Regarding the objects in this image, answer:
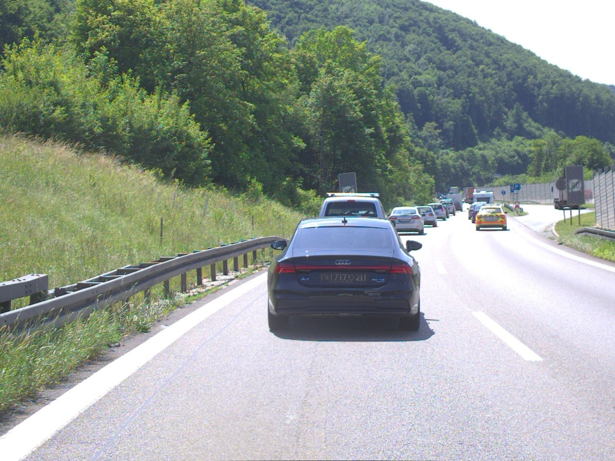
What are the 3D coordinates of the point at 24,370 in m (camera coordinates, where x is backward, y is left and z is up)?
(-9.77, 2.09, -1.03)

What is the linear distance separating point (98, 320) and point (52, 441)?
4.62m

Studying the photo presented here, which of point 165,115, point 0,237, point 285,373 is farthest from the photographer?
point 165,115

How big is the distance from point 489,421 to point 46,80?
181 ft

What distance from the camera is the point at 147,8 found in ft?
253

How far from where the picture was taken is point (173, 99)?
69.9 m

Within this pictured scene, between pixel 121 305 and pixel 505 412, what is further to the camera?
pixel 121 305

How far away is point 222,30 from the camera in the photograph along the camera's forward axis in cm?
7729

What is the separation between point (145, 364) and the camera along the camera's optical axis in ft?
42.6

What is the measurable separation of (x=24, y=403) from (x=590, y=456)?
426 cm

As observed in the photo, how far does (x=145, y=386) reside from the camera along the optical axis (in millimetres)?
11441

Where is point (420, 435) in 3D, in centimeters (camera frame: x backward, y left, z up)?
(-896, -77, -139)

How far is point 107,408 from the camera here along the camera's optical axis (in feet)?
32.9

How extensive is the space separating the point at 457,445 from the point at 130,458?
2.11 metres

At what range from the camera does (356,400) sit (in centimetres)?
1047

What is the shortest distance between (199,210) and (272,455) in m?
42.0

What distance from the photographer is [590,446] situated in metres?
8.54

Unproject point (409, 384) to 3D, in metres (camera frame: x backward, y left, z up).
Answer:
(-11.55, -0.89, -1.34)

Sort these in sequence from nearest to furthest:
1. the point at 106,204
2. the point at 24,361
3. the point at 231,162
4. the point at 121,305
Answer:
1. the point at 24,361
2. the point at 121,305
3. the point at 106,204
4. the point at 231,162

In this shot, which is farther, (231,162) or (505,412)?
(231,162)

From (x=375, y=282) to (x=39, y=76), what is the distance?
5052cm

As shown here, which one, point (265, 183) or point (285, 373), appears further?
point (265, 183)

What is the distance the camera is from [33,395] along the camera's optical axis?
10.3 metres
